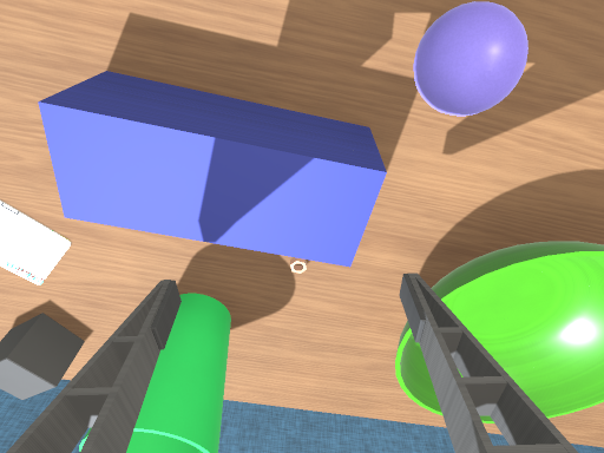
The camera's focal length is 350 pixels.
What's the camera's distance to the ball seen at (471, 58)? Answer: The ball seen at (471, 58) sits about 11.9 centimeters away.
Quick check: how far is the cube seen at (35, 356) from the ball seen at (471, 58)? Answer: The distance is about 30.8 centimeters.
At what distance from the camera does the cube seen at (35, 356) appear? Answer: It's roughly 24.2 centimeters from the lens.
